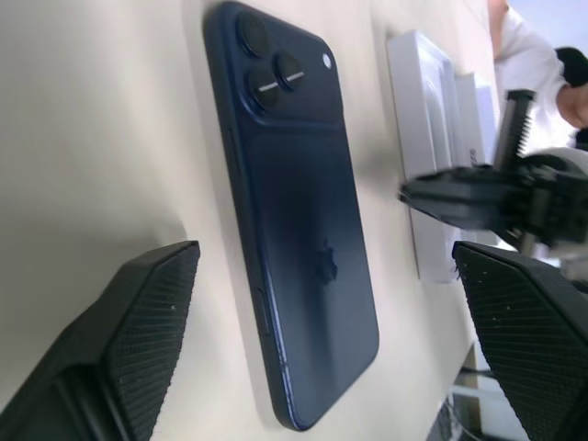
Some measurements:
Estimate the camera's range to the spot at 459,84. Answer: The spot at 459,84 is at a depth of 35.7cm.
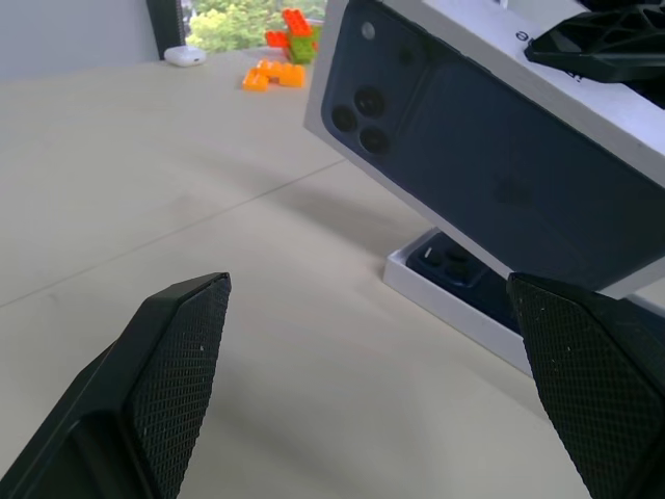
Estimate the camera's range to the spot at 566,265. Answer: The spot at 566,265 is at a depth of 17.1cm.
